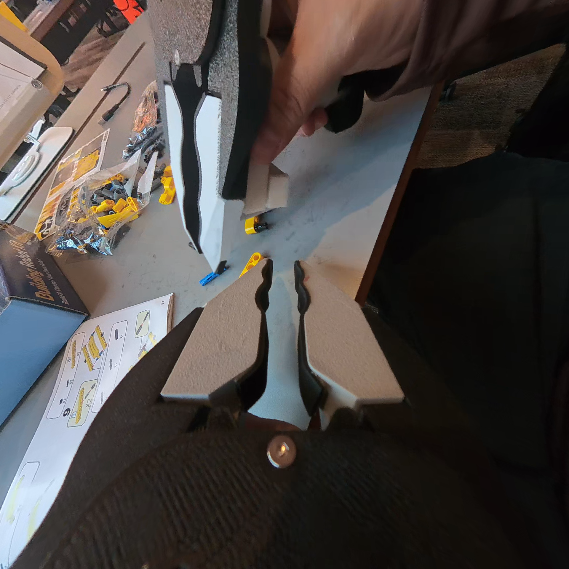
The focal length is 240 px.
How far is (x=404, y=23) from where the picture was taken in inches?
4.17

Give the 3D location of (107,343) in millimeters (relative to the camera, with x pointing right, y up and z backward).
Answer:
(-154, -51, -208)

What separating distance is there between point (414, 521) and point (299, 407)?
3.77 inches

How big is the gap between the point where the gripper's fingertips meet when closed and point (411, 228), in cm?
15.2

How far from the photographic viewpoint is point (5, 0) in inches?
118.66

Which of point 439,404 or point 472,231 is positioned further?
point 472,231

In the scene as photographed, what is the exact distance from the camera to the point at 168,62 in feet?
0.401

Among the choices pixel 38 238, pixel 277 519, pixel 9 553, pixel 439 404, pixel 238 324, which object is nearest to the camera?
pixel 277 519

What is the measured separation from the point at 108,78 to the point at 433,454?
768 mm

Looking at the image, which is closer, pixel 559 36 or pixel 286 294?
pixel 286 294

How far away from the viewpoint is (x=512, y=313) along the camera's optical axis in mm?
181

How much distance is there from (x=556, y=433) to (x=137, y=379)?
242 millimetres

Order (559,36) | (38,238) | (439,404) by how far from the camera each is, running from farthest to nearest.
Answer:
(559,36) > (38,238) > (439,404)

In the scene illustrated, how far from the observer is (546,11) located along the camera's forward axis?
0.121m

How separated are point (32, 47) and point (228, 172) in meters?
0.581

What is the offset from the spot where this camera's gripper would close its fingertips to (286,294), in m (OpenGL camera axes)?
(0.002, -0.021, -0.008)

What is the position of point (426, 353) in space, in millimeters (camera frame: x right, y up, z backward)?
(128, -62, -214)

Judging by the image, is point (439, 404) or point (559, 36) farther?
point (559, 36)

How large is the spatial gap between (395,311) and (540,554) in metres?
0.166

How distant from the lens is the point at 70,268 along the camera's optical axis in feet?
0.922

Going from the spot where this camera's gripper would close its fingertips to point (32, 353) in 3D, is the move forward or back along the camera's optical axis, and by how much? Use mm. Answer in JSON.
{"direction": "forward", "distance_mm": 59}

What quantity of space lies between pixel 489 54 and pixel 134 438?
24.2 centimetres

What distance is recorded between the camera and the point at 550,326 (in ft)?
0.558

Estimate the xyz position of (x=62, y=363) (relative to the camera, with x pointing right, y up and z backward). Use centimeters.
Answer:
(-20.4, -7.3, -21.9)

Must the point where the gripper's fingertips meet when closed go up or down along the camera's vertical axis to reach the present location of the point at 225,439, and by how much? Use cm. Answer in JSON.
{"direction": "down", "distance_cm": 4.8}

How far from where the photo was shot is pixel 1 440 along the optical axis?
0.215 metres

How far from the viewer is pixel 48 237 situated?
0.336m
